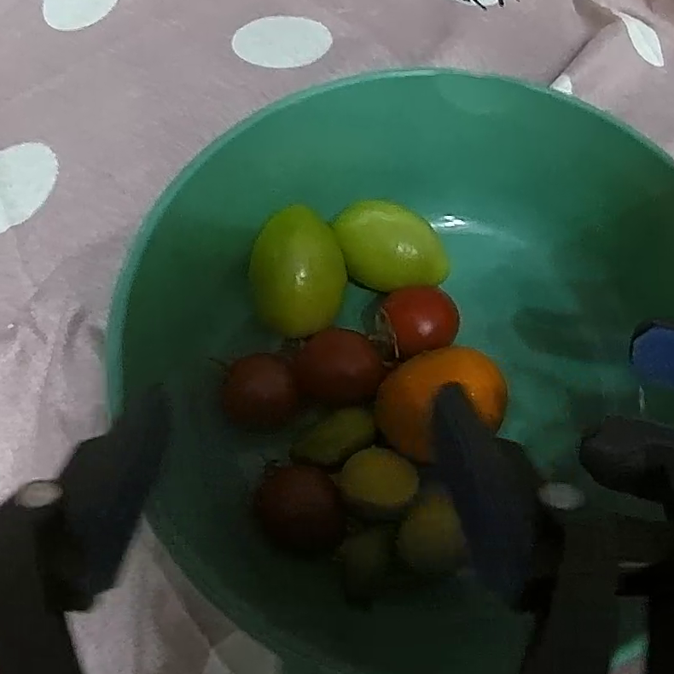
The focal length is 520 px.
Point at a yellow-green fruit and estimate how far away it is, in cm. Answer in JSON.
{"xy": [297, 270], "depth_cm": 19.5}
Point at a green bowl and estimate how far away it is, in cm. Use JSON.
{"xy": [577, 235], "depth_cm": 21.2}
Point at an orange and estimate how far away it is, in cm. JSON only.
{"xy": [406, 397], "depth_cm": 16.1}
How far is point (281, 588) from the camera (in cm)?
14.0
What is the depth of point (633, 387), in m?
0.18
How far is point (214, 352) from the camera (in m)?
0.19
